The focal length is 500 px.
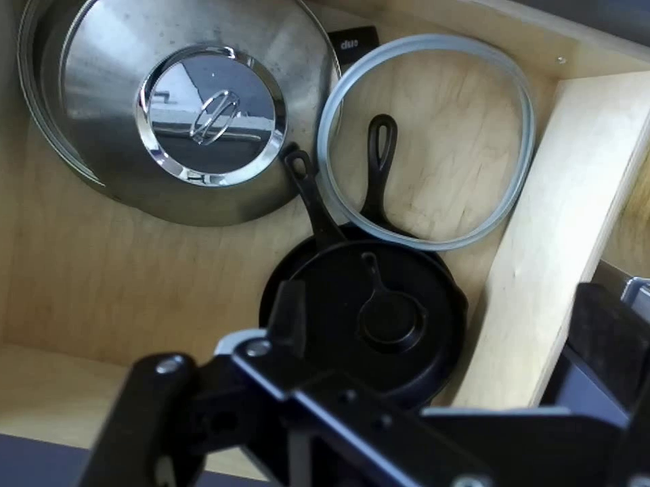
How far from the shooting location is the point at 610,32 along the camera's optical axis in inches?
16.01

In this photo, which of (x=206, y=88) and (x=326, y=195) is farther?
(x=326, y=195)

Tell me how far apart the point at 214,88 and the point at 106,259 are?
0.906ft

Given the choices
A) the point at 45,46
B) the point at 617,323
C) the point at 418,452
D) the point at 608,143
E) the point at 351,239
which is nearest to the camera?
the point at 418,452

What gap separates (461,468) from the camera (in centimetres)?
7.0

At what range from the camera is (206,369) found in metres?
0.12

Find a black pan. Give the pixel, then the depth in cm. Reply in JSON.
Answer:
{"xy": [331, 297], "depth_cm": 64.5}

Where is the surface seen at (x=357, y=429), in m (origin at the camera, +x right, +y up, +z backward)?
(0.006, -0.031, -0.082)

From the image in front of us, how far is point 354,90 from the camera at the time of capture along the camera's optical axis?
594mm

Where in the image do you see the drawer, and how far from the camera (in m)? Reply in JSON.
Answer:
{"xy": [142, 284], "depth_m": 0.652}

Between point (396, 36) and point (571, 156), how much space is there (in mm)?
240

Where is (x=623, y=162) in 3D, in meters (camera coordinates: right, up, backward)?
(0.273, 0.074, -0.446)

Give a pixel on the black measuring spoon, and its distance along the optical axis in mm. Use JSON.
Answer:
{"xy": [388, 316], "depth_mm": 653}

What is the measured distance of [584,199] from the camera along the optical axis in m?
0.49

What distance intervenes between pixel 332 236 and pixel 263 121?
0.516 feet

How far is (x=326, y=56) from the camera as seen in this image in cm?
54.7

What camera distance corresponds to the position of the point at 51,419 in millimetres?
563

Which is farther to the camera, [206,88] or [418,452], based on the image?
[206,88]

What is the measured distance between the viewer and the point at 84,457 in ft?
1.29

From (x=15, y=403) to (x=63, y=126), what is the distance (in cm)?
31.6
